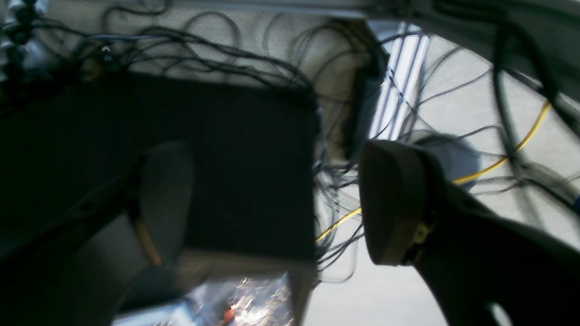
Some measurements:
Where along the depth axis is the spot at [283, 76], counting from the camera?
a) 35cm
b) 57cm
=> b
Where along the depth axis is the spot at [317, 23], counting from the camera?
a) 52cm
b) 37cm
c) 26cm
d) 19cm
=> a
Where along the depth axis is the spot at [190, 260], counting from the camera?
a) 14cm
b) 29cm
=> b
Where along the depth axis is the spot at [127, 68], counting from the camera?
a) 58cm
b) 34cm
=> a
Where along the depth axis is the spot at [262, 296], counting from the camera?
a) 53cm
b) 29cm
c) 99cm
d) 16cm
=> b
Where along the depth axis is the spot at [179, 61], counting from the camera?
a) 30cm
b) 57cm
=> b
